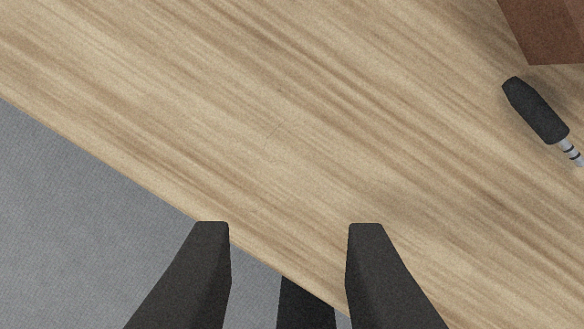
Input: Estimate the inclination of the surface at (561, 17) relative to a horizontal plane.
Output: ~90°
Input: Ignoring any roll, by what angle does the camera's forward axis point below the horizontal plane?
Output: ~77°
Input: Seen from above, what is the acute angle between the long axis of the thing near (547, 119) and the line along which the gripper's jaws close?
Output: ~44°
